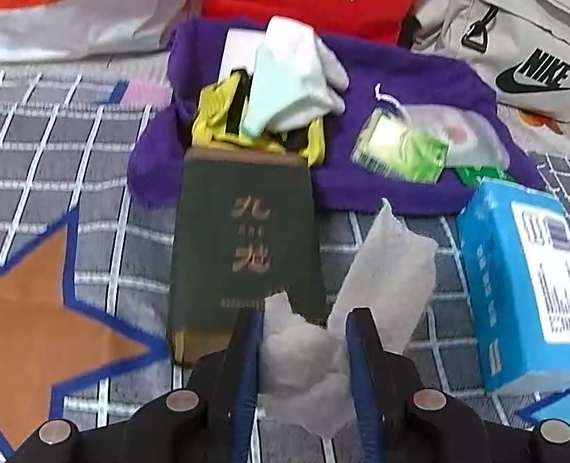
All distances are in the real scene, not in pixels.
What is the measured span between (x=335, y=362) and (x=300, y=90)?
227 millimetres

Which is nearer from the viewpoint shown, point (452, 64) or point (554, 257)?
point (554, 257)

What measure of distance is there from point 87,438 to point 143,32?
387mm

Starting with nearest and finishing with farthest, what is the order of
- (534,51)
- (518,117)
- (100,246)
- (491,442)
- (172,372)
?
(491,442)
(172,372)
(100,246)
(534,51)
(518,117)

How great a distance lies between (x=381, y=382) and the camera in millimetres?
84

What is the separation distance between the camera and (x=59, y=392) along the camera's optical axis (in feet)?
0.671

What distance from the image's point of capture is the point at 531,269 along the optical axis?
25.7cm

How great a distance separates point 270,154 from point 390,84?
251 millimetres

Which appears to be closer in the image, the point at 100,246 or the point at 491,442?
the point at 491,442

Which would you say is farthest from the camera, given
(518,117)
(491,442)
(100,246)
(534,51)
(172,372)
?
(518,117)

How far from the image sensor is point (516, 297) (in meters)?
0.245

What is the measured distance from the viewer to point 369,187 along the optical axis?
303mm

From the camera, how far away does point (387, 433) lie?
0.070m

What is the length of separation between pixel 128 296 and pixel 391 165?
0.226 m

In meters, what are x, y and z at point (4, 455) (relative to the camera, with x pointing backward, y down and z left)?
(-0.174, 0.127, 0.159)

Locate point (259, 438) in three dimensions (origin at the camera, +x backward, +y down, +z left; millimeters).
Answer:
(-218, 117, 15)

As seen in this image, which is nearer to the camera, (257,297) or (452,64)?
(257,297)

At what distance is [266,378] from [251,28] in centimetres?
37.0

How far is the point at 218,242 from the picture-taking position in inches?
8.47

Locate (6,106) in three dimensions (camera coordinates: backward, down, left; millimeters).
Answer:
(-309, -109, 253)

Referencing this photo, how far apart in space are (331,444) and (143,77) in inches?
13.73

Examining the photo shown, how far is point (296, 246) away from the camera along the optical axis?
0.225 metres

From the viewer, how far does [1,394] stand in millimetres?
193
